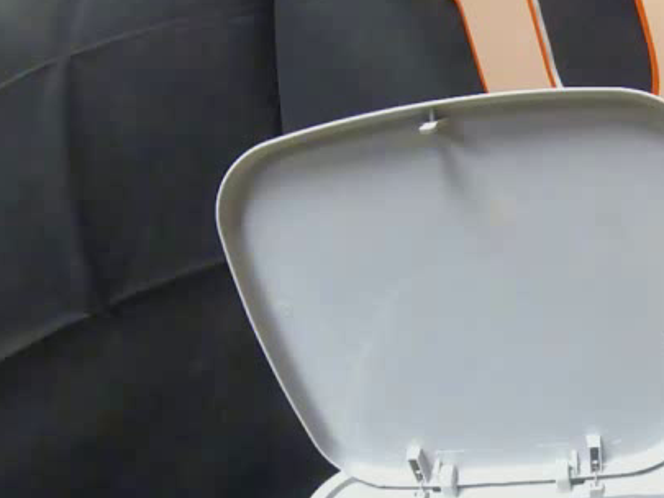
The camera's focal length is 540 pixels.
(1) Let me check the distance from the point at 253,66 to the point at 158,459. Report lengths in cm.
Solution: 66.7
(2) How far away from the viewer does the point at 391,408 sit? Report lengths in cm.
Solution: 22.7
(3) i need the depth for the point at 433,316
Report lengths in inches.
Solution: 8.1
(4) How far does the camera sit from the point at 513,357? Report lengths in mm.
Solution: 199
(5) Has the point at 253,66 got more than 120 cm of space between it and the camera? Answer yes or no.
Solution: No
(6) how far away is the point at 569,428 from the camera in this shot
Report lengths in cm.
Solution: 19.8
